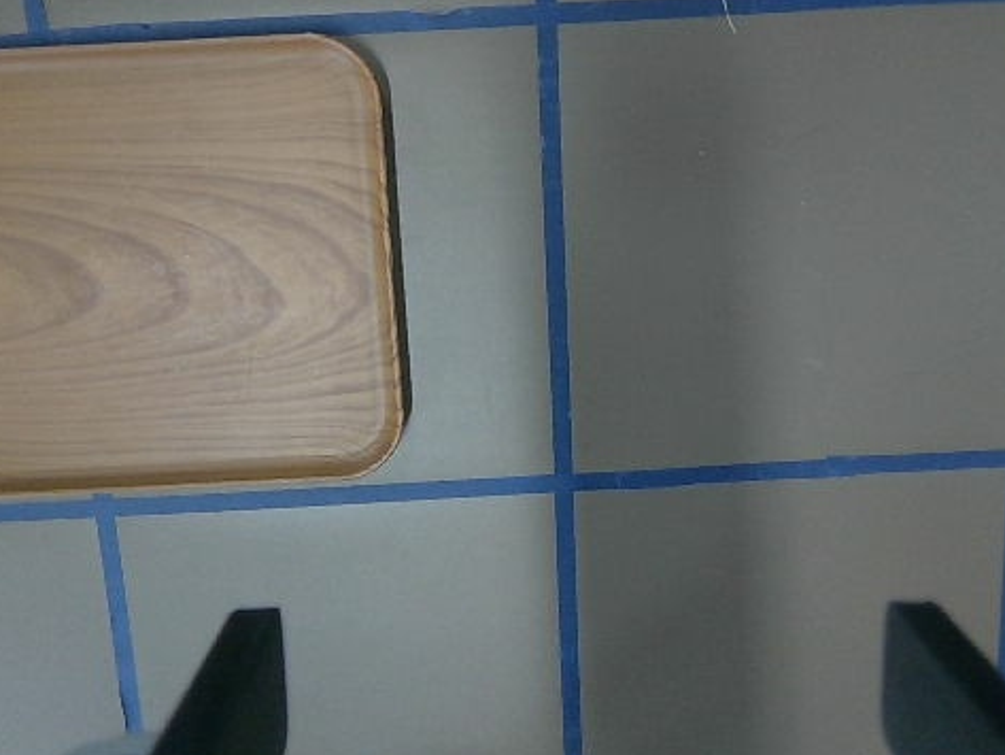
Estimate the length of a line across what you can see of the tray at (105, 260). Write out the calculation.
True span: about 22.2 cm
Edges: (91, 48), (112, 485)
Span in pixels = sqrt((112 - 91)^2 + (485 - 48)^2) = 438 px
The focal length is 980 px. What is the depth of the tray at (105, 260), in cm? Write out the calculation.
Distance = focal length * true span / span in pixels = 980 * 22.2 / 438 = 49.7 cm
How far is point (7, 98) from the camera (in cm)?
47.1
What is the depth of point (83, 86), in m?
0.470
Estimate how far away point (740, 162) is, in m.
0.484
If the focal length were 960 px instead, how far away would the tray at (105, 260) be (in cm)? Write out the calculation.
Distance = focal length * true span / span in pixels = 960 * 22.2 / 438 = 48.7 cm
